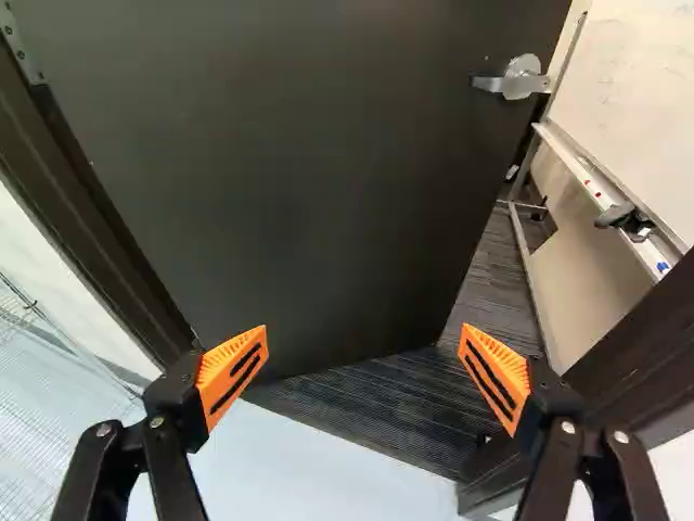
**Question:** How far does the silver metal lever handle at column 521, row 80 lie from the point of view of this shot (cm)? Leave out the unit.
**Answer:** 47.2

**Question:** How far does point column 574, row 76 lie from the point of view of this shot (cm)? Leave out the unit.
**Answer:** 134.5

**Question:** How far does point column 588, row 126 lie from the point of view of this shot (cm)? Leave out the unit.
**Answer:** 110.4

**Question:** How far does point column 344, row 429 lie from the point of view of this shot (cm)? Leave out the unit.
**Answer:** 93.4

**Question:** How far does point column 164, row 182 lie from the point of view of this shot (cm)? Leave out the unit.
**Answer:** 49.0

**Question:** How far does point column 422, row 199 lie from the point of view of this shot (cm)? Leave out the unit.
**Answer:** 64.4

